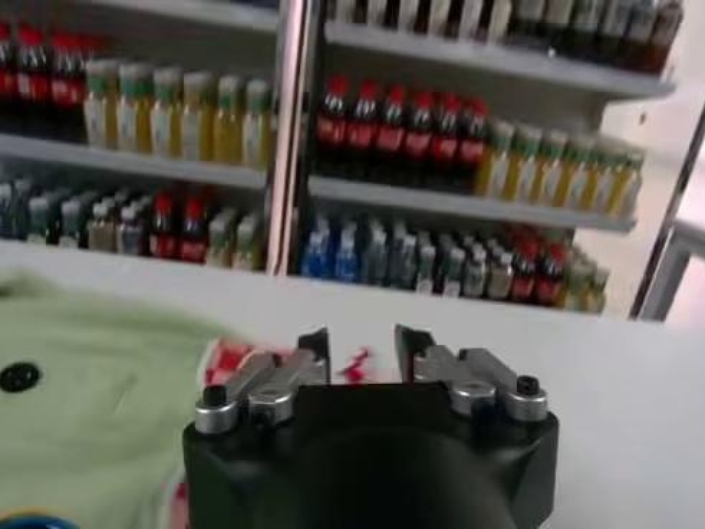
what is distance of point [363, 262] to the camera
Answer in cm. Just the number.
124.3
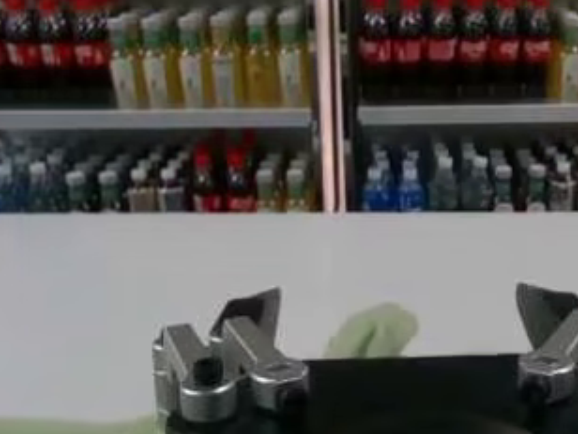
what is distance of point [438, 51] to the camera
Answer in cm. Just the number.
130.9
